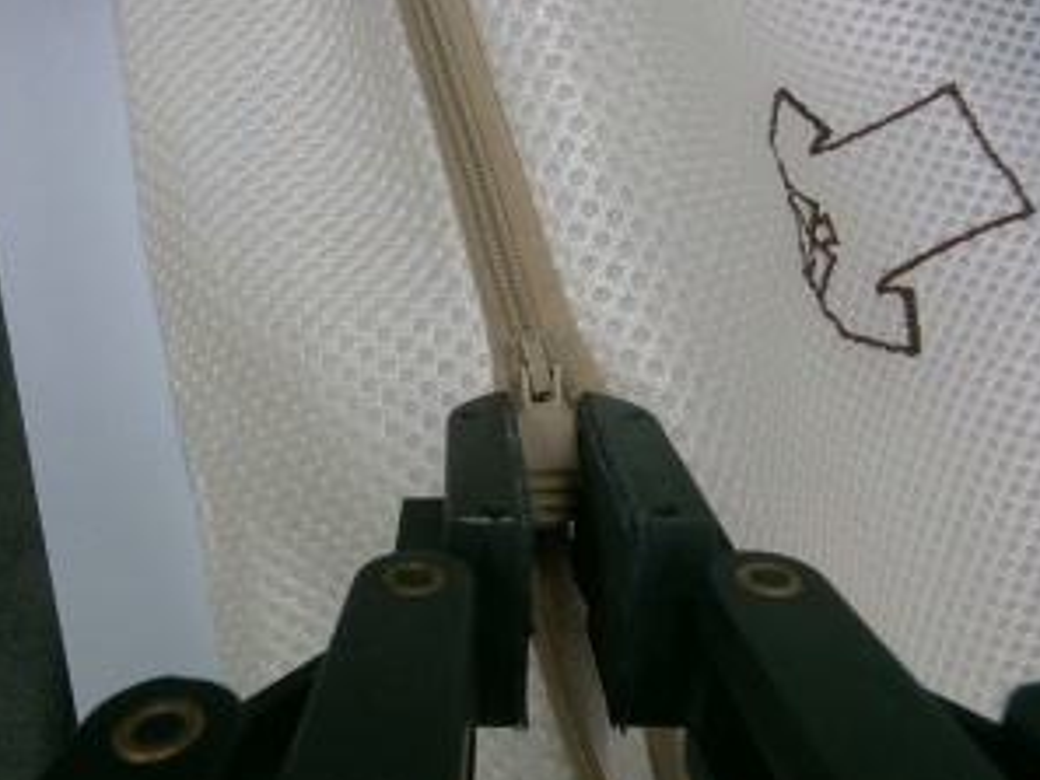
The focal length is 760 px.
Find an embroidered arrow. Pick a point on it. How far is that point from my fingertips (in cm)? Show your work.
Where the fingertips would meet: at (538, 453), depth ≈ 11.2 cm
Embroidered arrow: at (898, 190), depth ≈ 16.6 cm
Forward = object depth - fingertip depth = 16.6 - 11.2 = 5.4 cm
Right of the fingertips ≈ 8.3 cm
Down from the fingertips ≈ -5.5 cm
Total distance = √(forward² + right² + down²) = √(5.4² + 8.3² + (-5.5)²) = 11.3 cm
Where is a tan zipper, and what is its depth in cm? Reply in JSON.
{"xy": [544, 365], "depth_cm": 9.7}
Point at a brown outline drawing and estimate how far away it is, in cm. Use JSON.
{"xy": [828, 141], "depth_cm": 17.0}
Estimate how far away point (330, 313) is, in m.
0.125
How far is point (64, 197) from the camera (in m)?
0.162
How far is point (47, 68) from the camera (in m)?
0.169
